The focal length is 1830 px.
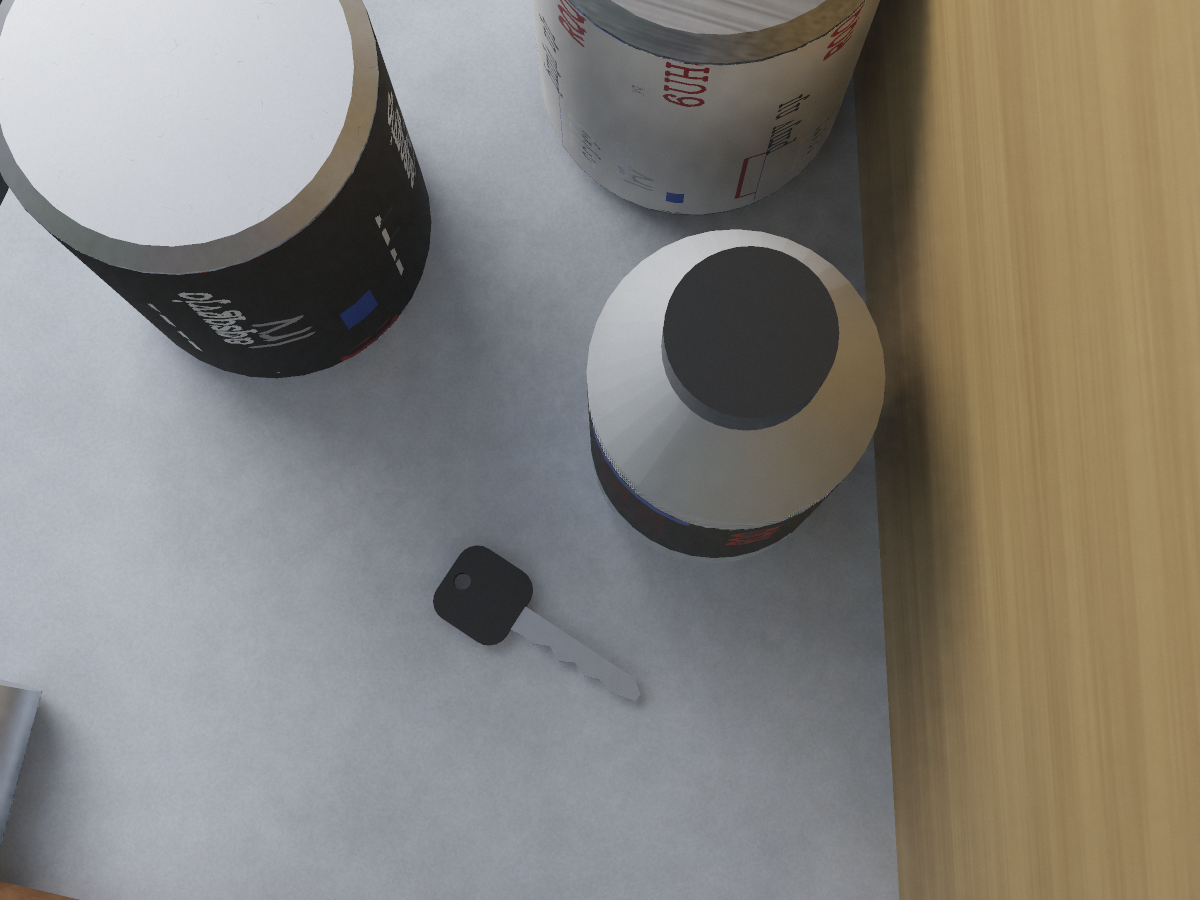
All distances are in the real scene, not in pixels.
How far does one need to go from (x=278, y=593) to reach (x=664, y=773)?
10.0 centimetres

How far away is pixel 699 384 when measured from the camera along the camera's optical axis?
0.31 meters

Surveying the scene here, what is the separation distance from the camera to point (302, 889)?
42.1 cm

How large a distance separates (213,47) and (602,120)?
0.299 ft

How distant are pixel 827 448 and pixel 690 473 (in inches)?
1.01

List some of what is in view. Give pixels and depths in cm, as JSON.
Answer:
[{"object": "key", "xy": [508, 611], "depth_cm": 42.7}]

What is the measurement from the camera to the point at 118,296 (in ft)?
1.45

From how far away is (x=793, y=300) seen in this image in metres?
0.31

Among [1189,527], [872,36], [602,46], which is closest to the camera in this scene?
[1189,527]

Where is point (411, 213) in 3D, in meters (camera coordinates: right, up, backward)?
(-0.041, 0.052, -0.402)

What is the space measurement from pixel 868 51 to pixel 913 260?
0.07m

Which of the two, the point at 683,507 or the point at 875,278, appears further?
the point at 875,278

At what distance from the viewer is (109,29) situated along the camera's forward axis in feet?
1.10

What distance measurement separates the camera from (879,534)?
431 millimetres

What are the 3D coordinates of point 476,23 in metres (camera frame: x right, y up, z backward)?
(-0.030, 0.105, -0.452)

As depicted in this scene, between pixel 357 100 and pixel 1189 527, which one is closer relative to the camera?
pixel 1189 527

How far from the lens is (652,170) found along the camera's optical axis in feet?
1.34

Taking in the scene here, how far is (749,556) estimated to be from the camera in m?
0.43
